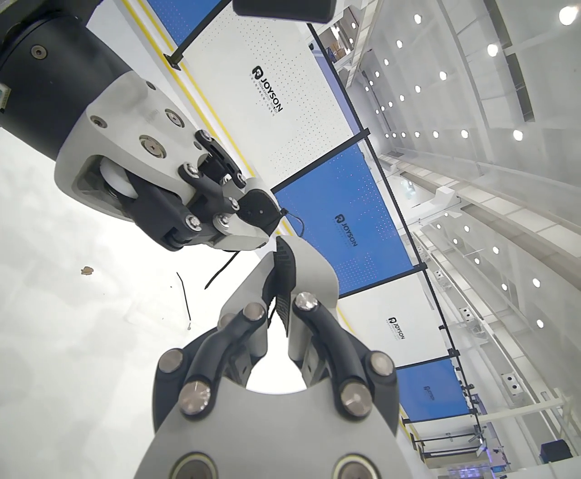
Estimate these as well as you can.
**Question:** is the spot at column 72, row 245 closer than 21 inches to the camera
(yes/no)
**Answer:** yes

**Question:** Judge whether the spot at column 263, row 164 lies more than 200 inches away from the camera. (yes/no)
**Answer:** no

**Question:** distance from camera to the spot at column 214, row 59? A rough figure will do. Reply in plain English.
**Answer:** The camera's distance to the spot at column 214, row 59 comes out to 69 inches.

